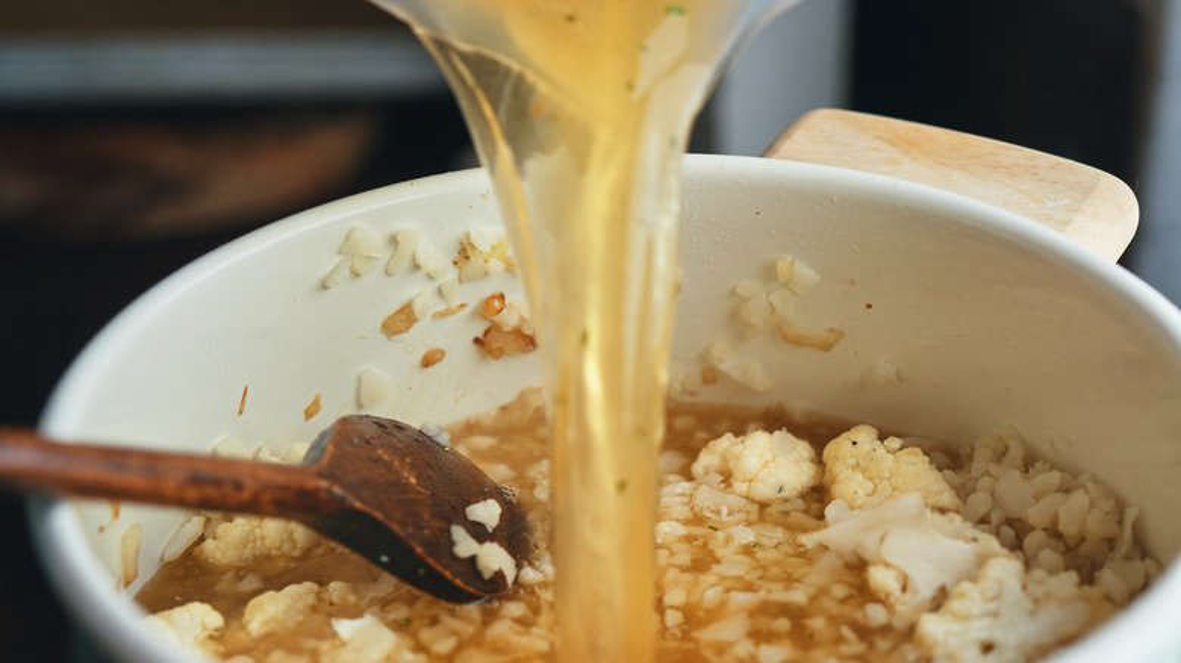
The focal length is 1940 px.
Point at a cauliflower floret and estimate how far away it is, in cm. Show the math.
Location: (907, 548)
Edges: (801, 536), (1009, 556)
Apparent size = √((1009 − 801)² + (556 − 536)²) = 209 px
True size ≈ 4.2 cm
Distance = focal length × true size / apparent size = 1940 × 4.2 / 209 = 39.0 cm
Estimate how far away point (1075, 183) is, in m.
0.441
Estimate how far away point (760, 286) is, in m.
0.449
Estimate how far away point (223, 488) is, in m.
0.339
